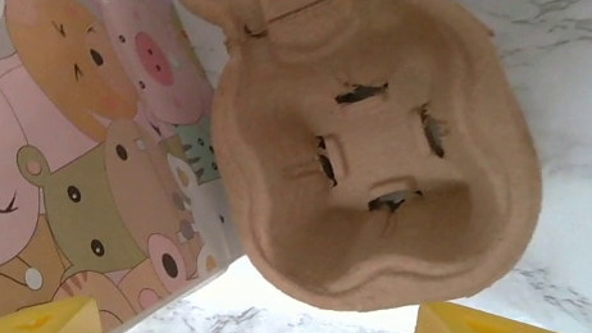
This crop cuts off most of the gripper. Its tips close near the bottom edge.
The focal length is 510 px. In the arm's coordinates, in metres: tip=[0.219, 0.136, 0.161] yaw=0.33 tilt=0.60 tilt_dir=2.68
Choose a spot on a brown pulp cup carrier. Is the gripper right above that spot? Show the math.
Brown pulp cup carrier: at (373, 138)
Spot straight below the gripper: (382, 220)
Gap right in the picture ~ -0.007 m
Gap up in the picture ~ 0.030 m
Picture right, in the arm's axes = (cos(yaw), sin(yaw)) = (cos(0.33), sin(0.33)) = (0.946, 0.324)
Picture up, in the arm's axes = (-sin(yaw), cos(yaw)) = (-0.324, 0.946)
Move = gap right * picture right + gap up * picture up = -0.007 * (0.946, 0.324) + 0.030 * (-0.324, 0.946) = (-0.016, 0.026) m
New position = tip + move = (0.219, 0.136) + (-0.016, 0.026) = (0.203, 0.162) m
Length of the move = sqrt((-0.016)**2 + 0.026**2) = 0.031 m
Lined up (within 0.02 m)? 0.031 >= 0.02, so no
